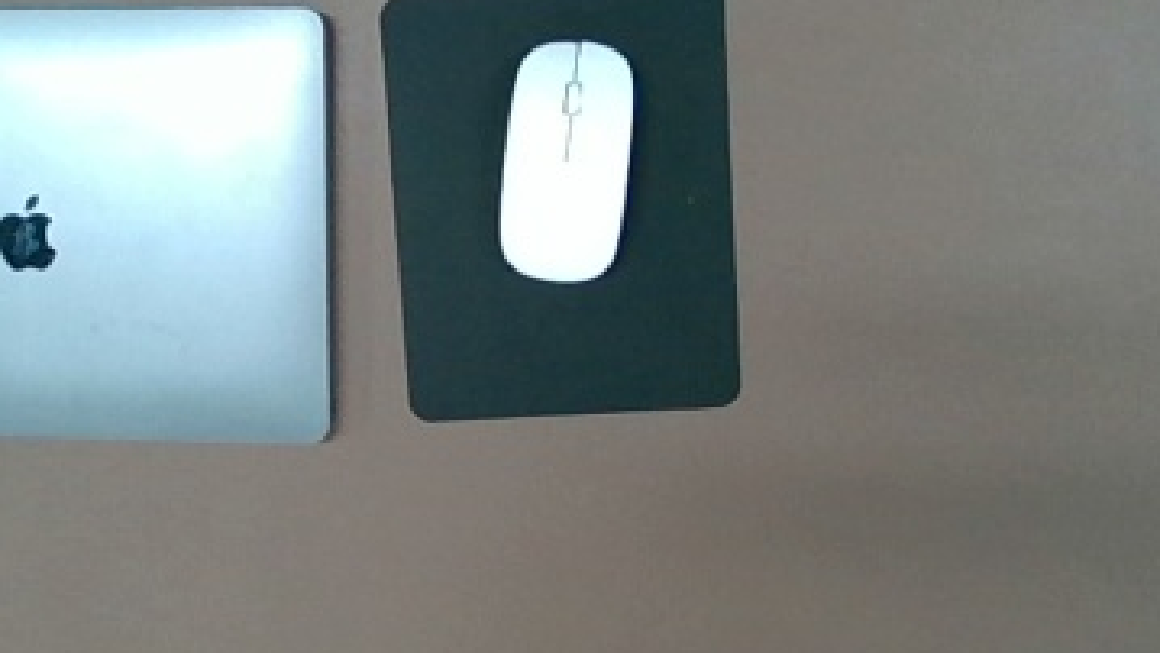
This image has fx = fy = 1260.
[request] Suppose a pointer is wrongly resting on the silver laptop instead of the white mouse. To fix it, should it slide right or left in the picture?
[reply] right
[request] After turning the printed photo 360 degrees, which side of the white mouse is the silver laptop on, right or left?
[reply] left
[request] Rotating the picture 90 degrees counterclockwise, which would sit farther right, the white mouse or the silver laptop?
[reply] the silver laptop
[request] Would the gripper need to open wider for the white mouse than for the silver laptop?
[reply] no
